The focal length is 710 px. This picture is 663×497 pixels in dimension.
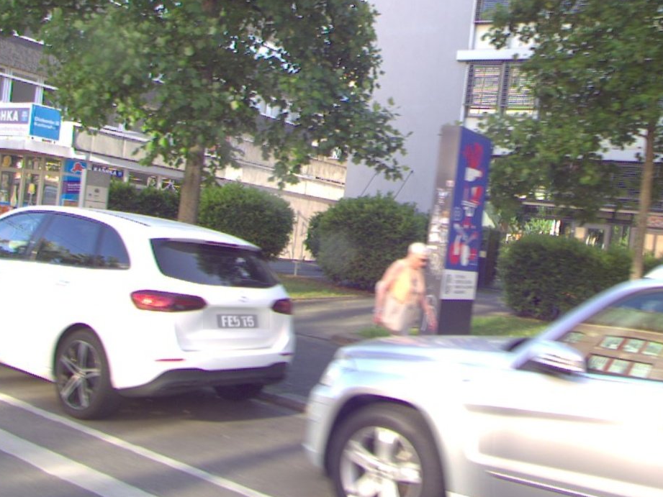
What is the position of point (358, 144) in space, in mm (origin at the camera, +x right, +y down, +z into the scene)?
(532, -1821, 13029)

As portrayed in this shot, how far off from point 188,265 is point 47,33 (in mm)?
8433

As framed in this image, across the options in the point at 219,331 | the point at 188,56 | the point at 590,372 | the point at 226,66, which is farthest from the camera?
the point at 226,66

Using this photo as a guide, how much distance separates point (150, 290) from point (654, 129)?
888 cm

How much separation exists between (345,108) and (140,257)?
8252mm

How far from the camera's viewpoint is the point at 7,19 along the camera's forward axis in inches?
501

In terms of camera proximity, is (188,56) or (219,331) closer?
(219,331)

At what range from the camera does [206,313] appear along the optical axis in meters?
5.59

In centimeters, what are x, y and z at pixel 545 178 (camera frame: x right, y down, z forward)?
(379, -120, 1223)

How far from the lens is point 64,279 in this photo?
19.1 feet

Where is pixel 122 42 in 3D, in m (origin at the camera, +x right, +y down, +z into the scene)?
(-3.02, -2.91, 10.93)

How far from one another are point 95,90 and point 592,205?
8.45 metres

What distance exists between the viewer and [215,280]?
5684mm

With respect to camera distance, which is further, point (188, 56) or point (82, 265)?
point (188, 56)

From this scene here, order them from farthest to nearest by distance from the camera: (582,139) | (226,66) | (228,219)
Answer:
(228,219) > (226,66) > (582,139)

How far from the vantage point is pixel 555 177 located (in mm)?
12396

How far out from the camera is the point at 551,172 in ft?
40.8

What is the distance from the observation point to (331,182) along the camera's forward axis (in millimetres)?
34917

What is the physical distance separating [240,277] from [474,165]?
200 inches

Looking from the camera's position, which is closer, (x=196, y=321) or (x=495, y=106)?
(x=196, y=321)

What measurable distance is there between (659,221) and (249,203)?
35.6ft

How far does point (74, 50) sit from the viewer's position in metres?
14.5

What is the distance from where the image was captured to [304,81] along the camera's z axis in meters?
12.4
